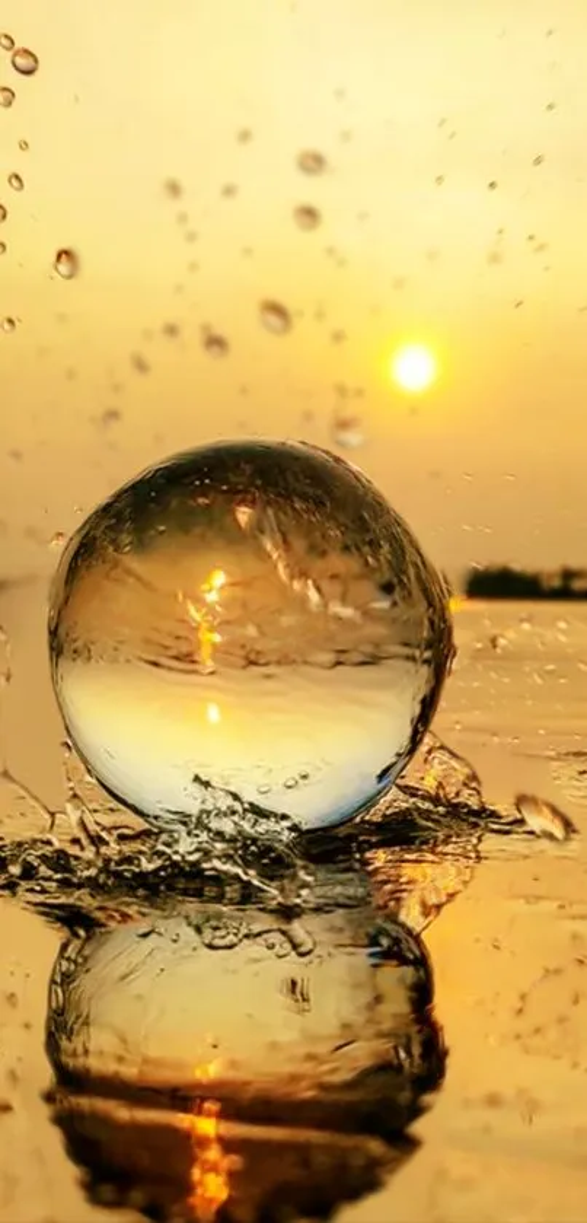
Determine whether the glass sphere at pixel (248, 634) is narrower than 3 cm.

no

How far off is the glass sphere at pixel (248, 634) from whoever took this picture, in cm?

Close to 62.0 cm.

